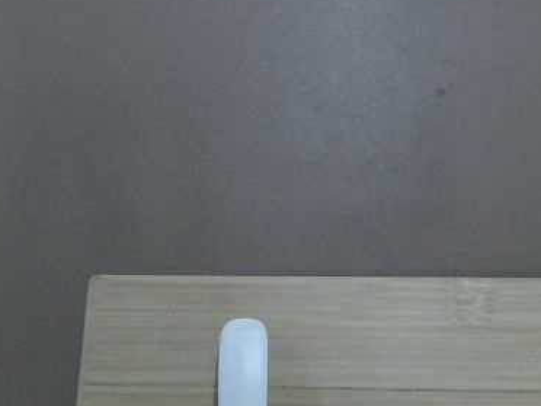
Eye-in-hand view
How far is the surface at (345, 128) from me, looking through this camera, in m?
0.291 meters

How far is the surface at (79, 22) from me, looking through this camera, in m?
0.310 meters

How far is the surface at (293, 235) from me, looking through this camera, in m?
0.274 meters

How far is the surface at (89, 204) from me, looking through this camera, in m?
0.279 meters

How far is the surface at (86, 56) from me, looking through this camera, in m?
0.304 meters

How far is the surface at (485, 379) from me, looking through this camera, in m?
0.238 meters

